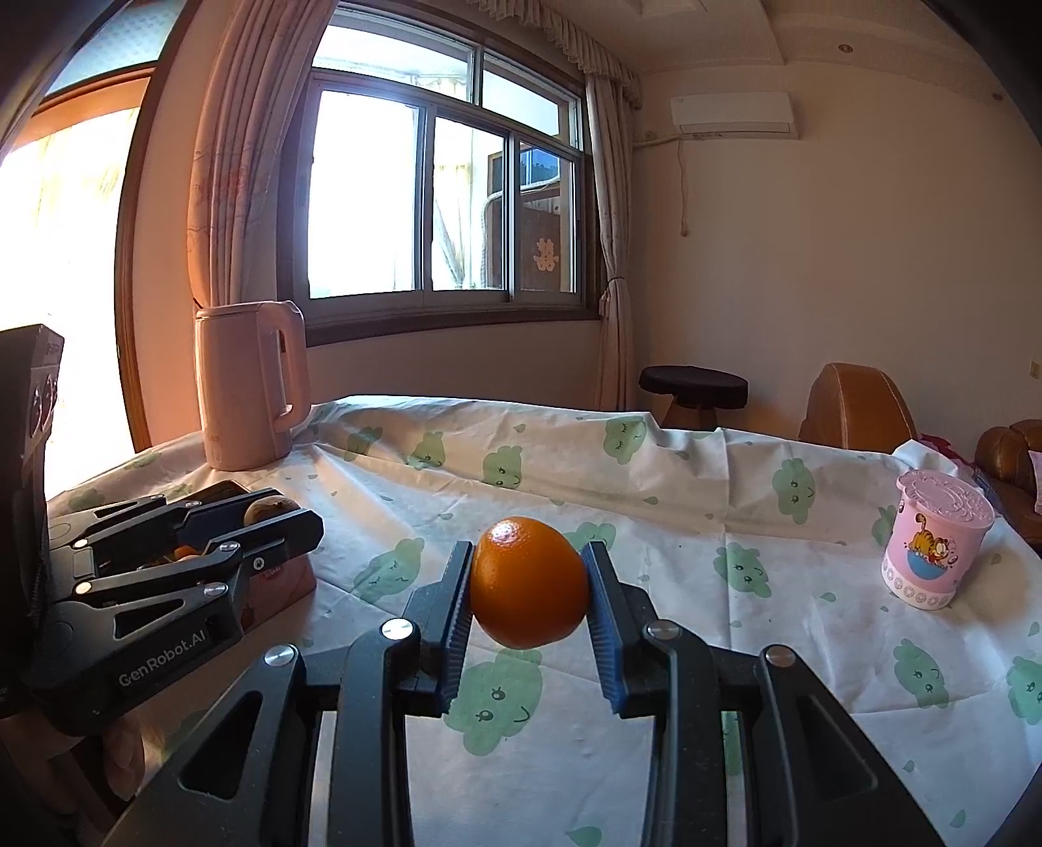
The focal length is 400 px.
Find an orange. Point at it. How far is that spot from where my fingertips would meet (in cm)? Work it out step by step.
Where the fingertips would meet: pixel (528, 559), depth ≈ 12.9 cm
Orange: pixel (529, 586), depth ≈ 9.5 cm
Ahead = object depth - fingertip depth = 9.5 - 12.9 = -3.4 cm
Right of the fingertips ≈ 0.0 cm
Down from the fingertips ≈ -0.2 cm
Total distance = √(ahead² + right² + down²) = √((-3.4)² + 0.0² + (-0.2)²) = 3.4 cm
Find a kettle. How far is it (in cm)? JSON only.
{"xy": [251, 351], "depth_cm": 40.6}
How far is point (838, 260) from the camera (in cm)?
152.8
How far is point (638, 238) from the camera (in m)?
2.287
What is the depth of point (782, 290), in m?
1.821
